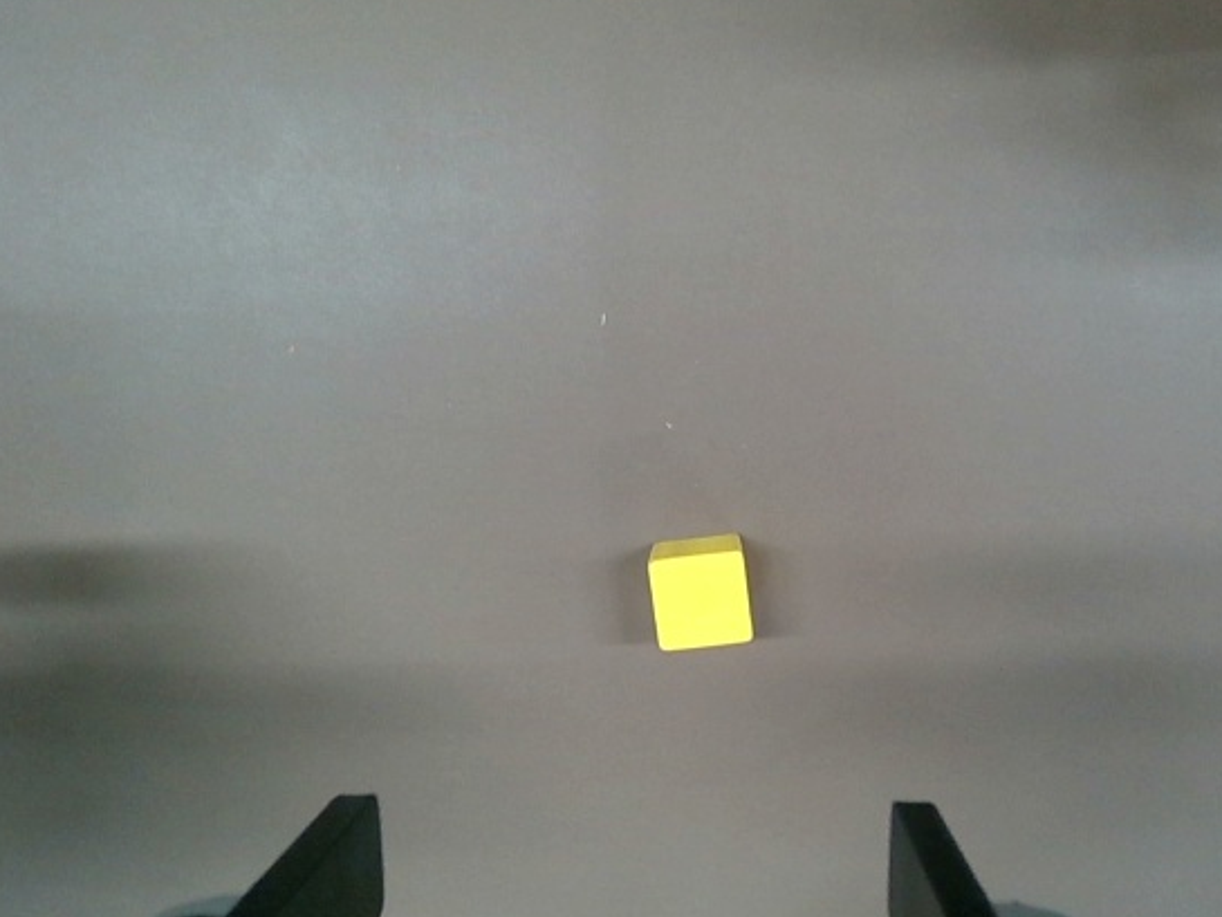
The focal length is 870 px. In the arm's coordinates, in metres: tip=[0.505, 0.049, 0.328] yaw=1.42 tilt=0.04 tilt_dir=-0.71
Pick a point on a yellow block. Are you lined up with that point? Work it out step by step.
Yellow block: pixel (698, 572)
Going straight down, the gripper lands at: (686, 528)
Offset right in the picture ≈ 0.007 m
Offset up in the picture ≈ -0.014 m
Picture right, in the arm's axes = (cos(yaw), sin(yaw)) = (cos(1.42), sin(1.42)) = (0.150, 0.989)
Picture up, in the arm's axes = (-sin(yaw), cos(yaw)) = (-0.989, 0.150)
Move = offset right × picture right + offset up × picture up = 0.007 × (0.150, 0.989) + (-0.014) × (-0.989, 0.150) = (0.015, 0.005) m
Target = tip + move = (0.505, 0.049) + (0.015, 0.005) = (0.520, 0.054) m
Distance to move = √(0.015² + 0.005²) = 0.016 m
Lined up (within 0.02 m)? 0.016 < 0.02, so yes
